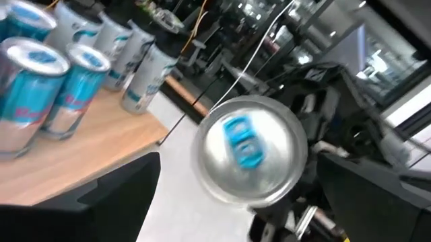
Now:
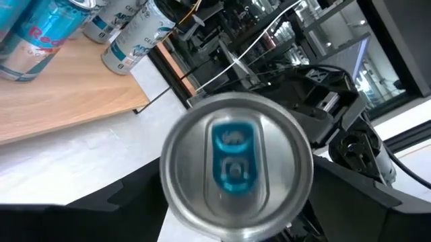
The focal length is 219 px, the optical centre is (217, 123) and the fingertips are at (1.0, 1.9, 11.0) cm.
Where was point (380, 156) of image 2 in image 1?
[387, 139]
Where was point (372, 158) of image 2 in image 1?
[377, 142]
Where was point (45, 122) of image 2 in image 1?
[87, 168]
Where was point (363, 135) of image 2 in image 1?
[366, 123]
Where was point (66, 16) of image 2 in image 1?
[90, 81]
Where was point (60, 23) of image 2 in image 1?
[86, 87]
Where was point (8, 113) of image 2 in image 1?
[58, 168]
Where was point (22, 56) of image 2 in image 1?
[62, 119]
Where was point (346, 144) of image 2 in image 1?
[352, 134]
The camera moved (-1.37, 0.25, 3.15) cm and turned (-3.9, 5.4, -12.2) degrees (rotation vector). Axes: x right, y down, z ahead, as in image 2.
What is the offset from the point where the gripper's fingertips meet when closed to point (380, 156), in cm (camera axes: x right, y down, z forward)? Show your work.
In image 1: (387, 139)
Lens distortion: small
With the camera's turn undone = (387, 139) rotated by (3.9, -5.4, 12.2) degrees = (350, 155)
Parallax in x = 350 - 380 = -30 px
Pixels from centre = 350 - 217 = 133 px
Depth = (focal length * move right - pixels from centre * move ahead) / parallax = (219 * (-1.37) - 133 * 3.15) / (-30) = (-300.03 - 418.95) / (-30) = -718.98 / (-30) = 24.0 cm
Right of the camera ~ 18.2 cm
Down from the camera ~ 3.7 cm
Offset = (right, down, depth) - fingertips = (18.2, 3.7, 24.0) - (1.0, 1.9, 11.0) = (17.2, 1.8, 13.0) cm
Between the fingers? no
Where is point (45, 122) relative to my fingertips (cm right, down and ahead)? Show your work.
In image 1: (87, 168)
Lens distortion: small
With the camera's turn undone = (87, 168) rotated by (3.9, -5.4, 12.2) degrees = (53, 123)
Parallax in x = 53 - 45 = 8 px, too small to triangulate
Estimated depth ~ 26.2 cm
Right of the camera ~ -20.9 cm
Down from the camera ~ -0.2 cm
Offset = (right, down, depth) - fingertips = (-20.9, -0.2, 26.2) - (1.0, 1.9, 11.0) = (-21.9, -2.1, 15.2) cm
Between the fingers? no
